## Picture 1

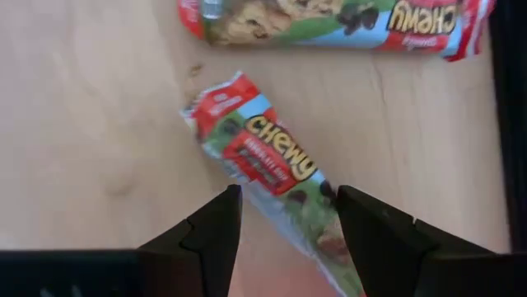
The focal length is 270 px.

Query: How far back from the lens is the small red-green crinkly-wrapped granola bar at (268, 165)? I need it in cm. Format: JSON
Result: {"result_cm": 10.9}
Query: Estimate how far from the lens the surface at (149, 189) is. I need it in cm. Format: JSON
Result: {"result_cm": 13.0}
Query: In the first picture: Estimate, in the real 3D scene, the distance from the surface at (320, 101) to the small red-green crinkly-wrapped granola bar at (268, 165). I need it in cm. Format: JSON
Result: {"result_cm": 4.7}
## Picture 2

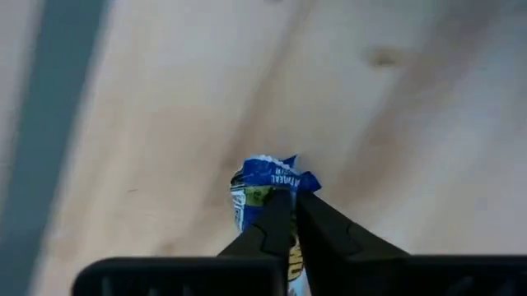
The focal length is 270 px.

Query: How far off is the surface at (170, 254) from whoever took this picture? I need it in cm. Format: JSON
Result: {"result_cm": 12.6}
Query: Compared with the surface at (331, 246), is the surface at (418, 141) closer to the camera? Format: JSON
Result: {"result": false}
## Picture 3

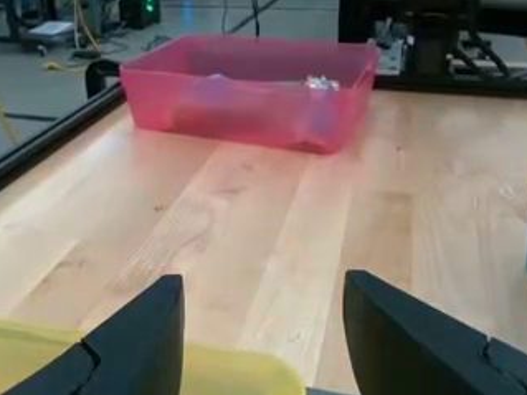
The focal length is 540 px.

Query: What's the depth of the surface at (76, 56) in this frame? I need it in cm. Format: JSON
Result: {"result_cm": 426.9}
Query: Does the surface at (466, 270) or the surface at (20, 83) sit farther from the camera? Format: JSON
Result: {"result": "surface at (20, 83)"}
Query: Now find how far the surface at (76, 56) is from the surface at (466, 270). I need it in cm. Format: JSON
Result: {"result_cm": 441.1}
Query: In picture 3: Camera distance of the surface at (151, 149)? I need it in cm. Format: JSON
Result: {"result_cm": 54.0}
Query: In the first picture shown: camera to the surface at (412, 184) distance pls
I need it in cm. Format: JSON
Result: {"result_cm": 14.6}
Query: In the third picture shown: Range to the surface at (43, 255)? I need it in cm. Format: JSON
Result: {"result_cm": 37.5}
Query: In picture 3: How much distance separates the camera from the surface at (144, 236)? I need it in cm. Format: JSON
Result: {"result_cm": 40.1}
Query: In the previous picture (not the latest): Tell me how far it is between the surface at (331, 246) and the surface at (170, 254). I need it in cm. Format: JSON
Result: {"result_cm": 9.2}
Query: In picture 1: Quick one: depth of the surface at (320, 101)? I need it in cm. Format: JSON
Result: {"result_cm": 13.3}
